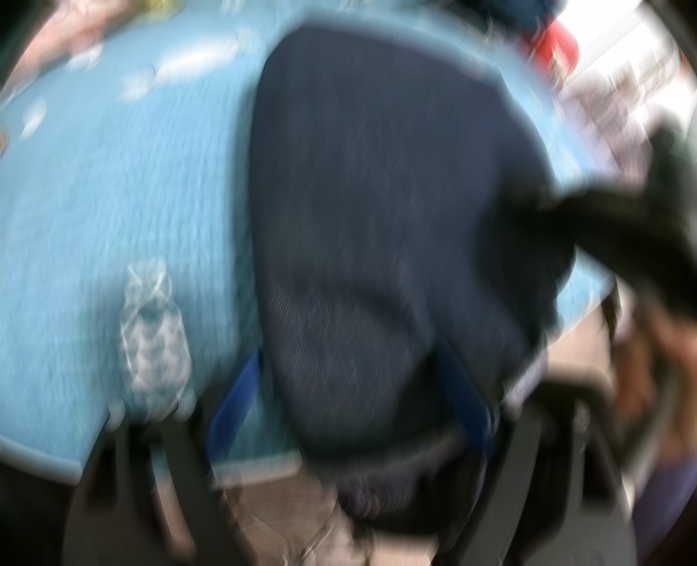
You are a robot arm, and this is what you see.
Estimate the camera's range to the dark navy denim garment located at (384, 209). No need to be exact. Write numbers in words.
One hundred thirty-two millimetres.
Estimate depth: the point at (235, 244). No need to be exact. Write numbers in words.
One hundred fifty-two millimetres.
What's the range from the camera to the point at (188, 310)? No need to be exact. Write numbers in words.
One hundred thirty-three millimetres.
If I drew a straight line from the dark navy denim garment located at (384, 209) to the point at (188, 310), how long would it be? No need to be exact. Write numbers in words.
One hundred twenty-two millimetres.
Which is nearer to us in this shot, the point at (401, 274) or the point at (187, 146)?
The point at (401, 274).
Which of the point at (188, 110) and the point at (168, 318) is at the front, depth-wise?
The point at (168, 318).
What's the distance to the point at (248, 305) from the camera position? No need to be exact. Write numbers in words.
One hundred forty-seven millimetres.
